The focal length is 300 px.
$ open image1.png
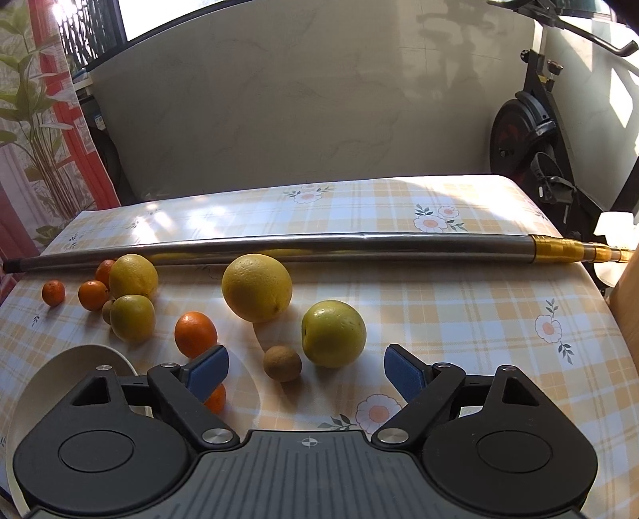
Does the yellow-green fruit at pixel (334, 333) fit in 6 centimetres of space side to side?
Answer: yes
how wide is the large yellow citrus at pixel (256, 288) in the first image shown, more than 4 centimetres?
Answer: yes
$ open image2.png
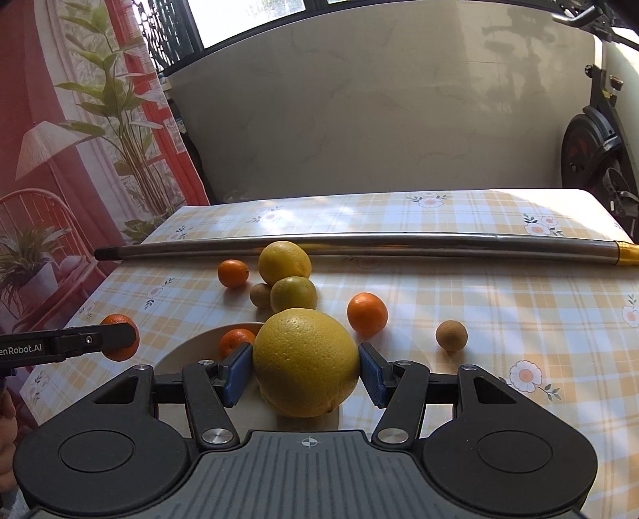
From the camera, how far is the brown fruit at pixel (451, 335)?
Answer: Around 21.8 centimetres.
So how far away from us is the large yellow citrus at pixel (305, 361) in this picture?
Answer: It's 11.5 centimetres away.
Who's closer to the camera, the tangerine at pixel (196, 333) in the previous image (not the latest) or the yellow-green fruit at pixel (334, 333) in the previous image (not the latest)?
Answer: It looks like the yellow-green fruit is nearer.
